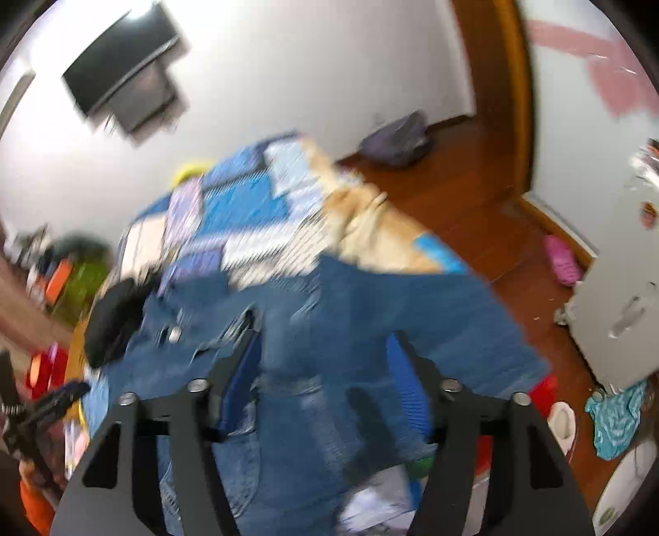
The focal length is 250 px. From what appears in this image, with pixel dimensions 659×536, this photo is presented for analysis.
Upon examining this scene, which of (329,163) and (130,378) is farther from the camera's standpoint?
(329,163)

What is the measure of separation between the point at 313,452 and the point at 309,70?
1.636 meters

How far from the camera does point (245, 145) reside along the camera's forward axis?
1.359 metres

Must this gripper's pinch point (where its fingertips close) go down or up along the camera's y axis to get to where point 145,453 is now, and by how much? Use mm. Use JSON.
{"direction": "down", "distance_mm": 20}

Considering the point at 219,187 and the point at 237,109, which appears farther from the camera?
the point at 237,109

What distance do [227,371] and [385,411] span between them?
14.0 cm

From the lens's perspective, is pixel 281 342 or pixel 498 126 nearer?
pixel 281 342

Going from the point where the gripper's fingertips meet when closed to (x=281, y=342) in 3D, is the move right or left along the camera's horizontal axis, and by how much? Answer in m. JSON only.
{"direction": "left", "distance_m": 0.039}

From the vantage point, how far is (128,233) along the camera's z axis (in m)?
0.706

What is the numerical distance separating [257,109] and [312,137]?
40.2cm

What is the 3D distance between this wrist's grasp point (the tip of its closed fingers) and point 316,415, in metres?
0.095

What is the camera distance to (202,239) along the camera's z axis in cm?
52.1

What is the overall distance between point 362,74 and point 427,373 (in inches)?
67.40

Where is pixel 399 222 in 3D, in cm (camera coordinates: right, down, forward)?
(12.3, -8.1, 38.8)

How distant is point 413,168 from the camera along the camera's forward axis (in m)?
1.363

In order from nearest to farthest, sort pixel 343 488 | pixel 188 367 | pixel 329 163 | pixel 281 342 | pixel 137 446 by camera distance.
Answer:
pixel 137 446, pixel 343 488, pixel 281 342, pixel 188 367, pixel 329 163

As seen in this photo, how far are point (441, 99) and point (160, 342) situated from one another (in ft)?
6.957

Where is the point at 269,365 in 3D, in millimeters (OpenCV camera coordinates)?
(-48, 84, 218)

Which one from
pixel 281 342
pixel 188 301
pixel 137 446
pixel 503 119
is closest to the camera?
pixel 137 446

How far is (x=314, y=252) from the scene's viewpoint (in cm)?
33.1

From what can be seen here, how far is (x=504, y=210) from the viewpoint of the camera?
3.099 ft

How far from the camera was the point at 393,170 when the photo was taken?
4.619 feet

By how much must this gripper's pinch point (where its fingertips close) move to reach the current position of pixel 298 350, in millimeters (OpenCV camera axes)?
(-22, 31, 88)

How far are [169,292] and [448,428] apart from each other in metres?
0.444

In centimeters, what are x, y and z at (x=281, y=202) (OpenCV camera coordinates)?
(-9.7, -17.2, 59.6)

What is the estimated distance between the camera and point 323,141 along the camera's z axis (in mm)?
1487

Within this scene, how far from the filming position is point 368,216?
15.45 inches
